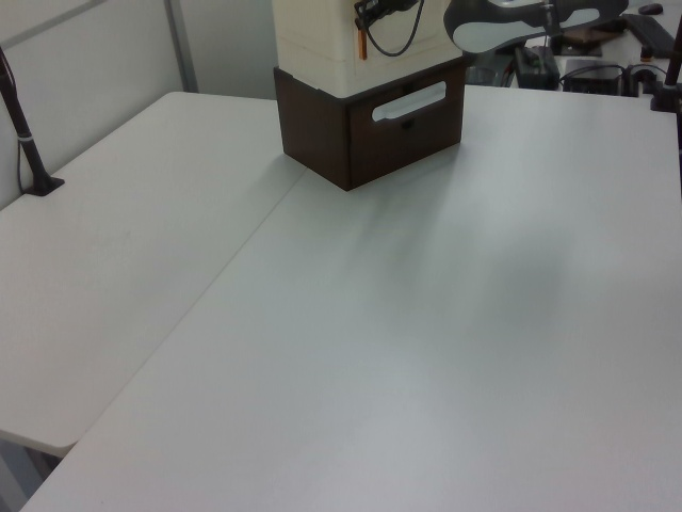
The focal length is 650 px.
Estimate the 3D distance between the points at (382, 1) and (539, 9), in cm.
30.2
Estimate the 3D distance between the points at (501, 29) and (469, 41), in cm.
5.0
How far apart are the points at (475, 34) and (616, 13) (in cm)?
19.3
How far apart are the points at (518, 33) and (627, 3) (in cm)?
14.8
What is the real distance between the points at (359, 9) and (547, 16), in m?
0.347
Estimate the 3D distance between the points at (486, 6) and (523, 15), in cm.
5.6
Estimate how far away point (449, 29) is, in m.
0.993
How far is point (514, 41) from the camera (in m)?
0.976
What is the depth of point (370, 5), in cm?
112.9
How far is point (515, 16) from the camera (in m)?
0.932
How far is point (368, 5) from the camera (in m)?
1.130
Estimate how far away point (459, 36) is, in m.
0.982
